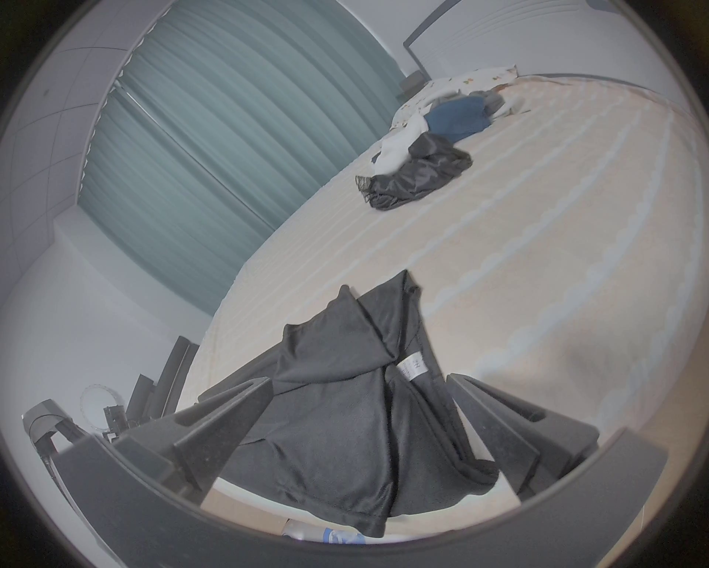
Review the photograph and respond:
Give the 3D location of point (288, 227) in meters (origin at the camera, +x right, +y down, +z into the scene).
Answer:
(-0.362, -0.312, 1.010)

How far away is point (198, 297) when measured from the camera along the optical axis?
2.02 metres

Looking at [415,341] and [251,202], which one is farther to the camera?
[251,202]

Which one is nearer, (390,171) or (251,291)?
(390,171)

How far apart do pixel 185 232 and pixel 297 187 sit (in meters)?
1.27

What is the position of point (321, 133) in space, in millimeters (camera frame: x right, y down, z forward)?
(-259, -1206, 1284)

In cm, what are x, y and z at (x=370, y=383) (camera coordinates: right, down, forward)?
(1.5, 8.9, 16.0)

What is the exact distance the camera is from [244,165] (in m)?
1.32

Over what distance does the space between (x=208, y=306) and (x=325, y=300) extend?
103.69 inches

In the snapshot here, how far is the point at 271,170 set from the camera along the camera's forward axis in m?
1.40

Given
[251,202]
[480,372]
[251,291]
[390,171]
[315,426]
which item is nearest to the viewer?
[480,372]

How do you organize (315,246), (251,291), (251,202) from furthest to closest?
(251,202)
(251,291)
(315,246)

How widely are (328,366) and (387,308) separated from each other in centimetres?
9.2

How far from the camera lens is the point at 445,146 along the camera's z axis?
26.5 cm

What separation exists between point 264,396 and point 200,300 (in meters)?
2.76

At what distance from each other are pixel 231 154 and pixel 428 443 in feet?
6.47

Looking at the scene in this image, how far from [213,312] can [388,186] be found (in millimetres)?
2777

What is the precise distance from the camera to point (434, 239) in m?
0.23

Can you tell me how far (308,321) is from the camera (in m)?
0.29

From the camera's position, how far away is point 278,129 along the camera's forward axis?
1.21 m

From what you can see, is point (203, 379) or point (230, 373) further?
point (203, 379)

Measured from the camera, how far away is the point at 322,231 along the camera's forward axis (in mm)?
544

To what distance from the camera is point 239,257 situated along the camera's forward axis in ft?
5.97
